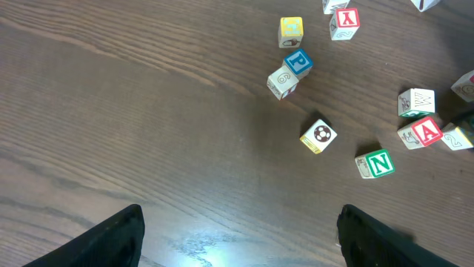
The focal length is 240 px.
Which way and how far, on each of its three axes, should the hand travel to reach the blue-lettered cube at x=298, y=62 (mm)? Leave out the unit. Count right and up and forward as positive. [+81, +16, +262]
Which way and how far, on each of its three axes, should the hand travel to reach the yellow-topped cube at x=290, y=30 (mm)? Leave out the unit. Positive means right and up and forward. [+73, +54, +292]
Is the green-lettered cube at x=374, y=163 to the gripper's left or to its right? right
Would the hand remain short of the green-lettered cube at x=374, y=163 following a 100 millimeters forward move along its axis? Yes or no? yes
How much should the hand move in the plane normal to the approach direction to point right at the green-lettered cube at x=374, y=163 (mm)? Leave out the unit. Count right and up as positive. [+167, -89]
